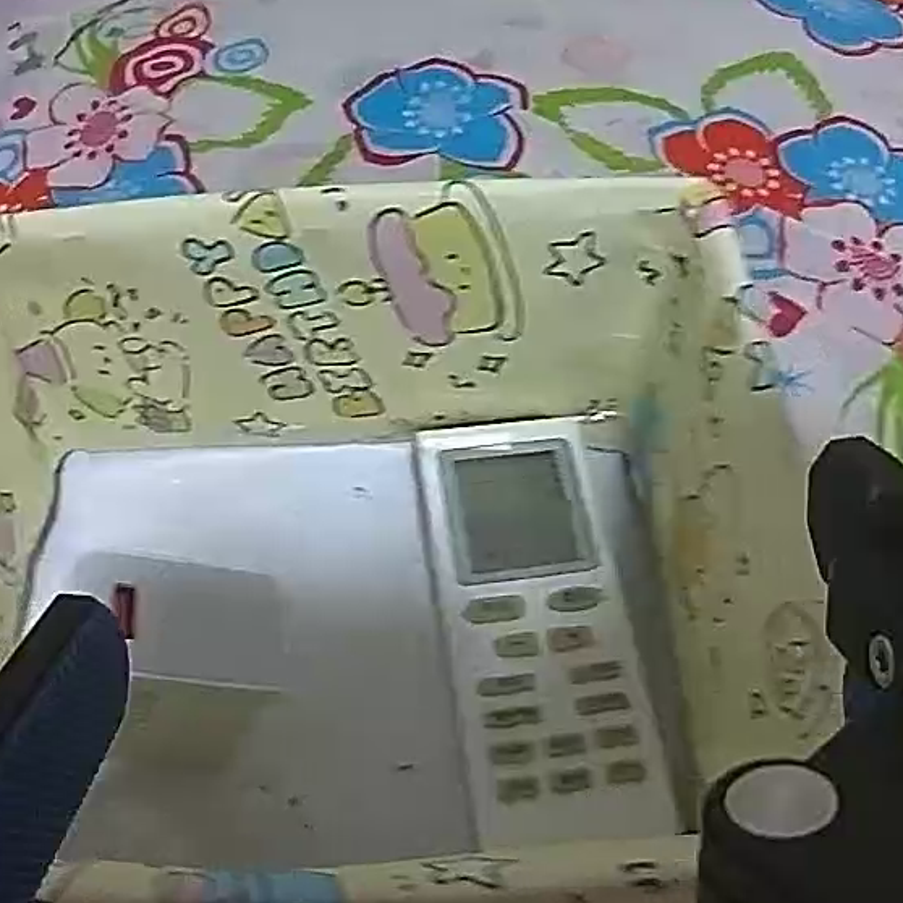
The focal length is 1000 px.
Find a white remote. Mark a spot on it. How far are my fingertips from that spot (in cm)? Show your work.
Where the fingertips would meet: at (475, 596), depth ≈ 13.1 cm
White remote: at (562, 735), depth ≈ 20.9 cm
Forward = object depth − fingertip depth = 20.9 − 13.1 = 7.8 cm
Right of the fingertips ≈ 1.9 cm
Down from the fingertips ≈ 5.4 cm
Total distance = √(forward² + right² + down²) = √(7.8² + 1.9² + 5.4²) = 9.7 cm
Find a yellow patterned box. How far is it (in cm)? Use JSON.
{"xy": [347, 311], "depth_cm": 24.2}
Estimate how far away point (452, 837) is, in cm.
21.4
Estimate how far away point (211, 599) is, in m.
0.256
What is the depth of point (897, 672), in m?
0.071
